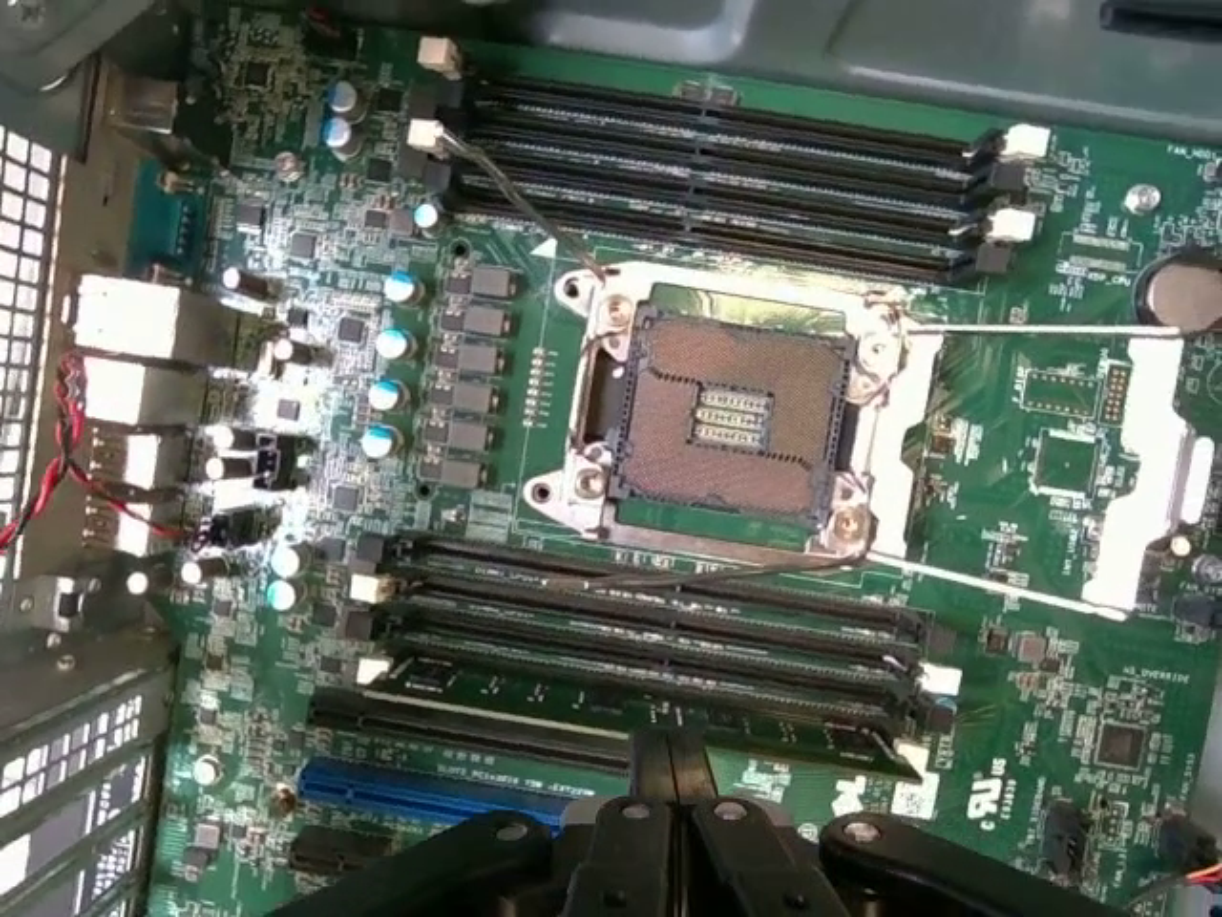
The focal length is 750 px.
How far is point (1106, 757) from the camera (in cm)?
20.5
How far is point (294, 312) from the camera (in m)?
0.21
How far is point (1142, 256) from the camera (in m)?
0.20
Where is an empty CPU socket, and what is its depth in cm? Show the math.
Pixel: (726, 409)
Edge pixels: (631, 404), (839, 430)
Size in the image = sqrt((839 - 631)**2 + (430 - 404)**2) = 210 px
True size ~ 5.6 cm
Distance = focal length * true size / size in the image = 750 * 5.6 / 210 = 20.0 cm
